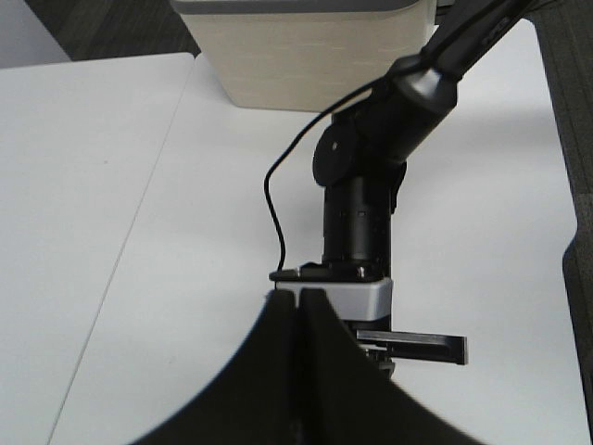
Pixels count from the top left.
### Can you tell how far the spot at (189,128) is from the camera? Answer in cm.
78.8 cm from the camera.

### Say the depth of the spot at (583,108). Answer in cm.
Somewhere near 154.7 cm.

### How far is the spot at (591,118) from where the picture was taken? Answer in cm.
Approximately 151.9 cm.

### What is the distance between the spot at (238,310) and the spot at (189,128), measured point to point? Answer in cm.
approx 35.3 cm

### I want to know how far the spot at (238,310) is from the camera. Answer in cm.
It's about 58.1 cm away.

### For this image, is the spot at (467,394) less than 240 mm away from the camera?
no

